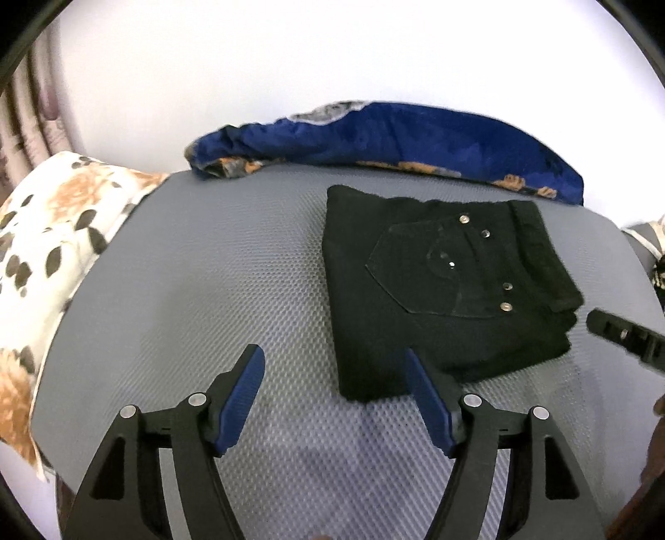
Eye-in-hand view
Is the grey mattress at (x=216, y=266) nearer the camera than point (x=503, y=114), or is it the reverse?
The grey mattress at (x=216, y=266)
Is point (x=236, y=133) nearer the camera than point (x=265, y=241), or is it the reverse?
Point (x=265, y=241)
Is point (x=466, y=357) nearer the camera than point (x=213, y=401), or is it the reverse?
Point (x=213, y=401)
